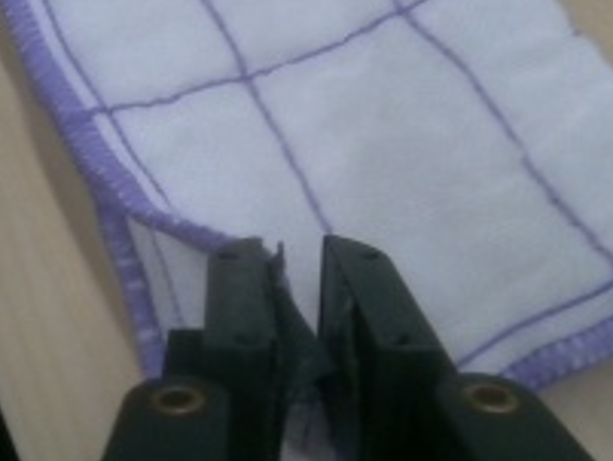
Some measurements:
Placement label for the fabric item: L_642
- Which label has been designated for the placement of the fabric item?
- L_642
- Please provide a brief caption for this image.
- Gripper at a white and purple cloth
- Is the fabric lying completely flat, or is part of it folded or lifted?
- Part of it is folded or lifted.
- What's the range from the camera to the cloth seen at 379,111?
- Approximately 16.5 centimetres
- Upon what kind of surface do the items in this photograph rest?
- They rest on a light tan surface that resembles wood.
